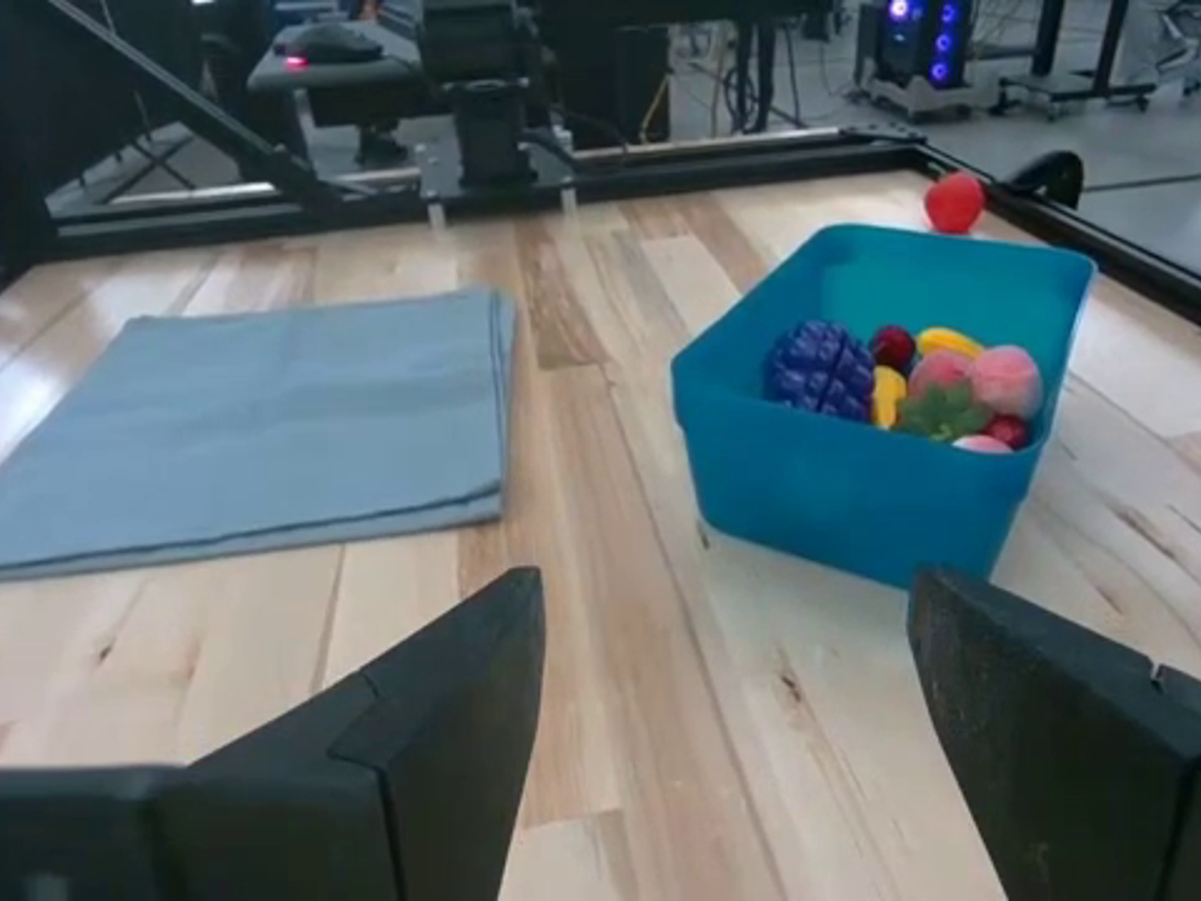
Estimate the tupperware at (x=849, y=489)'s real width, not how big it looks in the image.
15.4 cm.
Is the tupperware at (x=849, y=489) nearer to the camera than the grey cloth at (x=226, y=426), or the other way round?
The tupperware.
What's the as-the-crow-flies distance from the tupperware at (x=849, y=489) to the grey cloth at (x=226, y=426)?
30.2 cm.
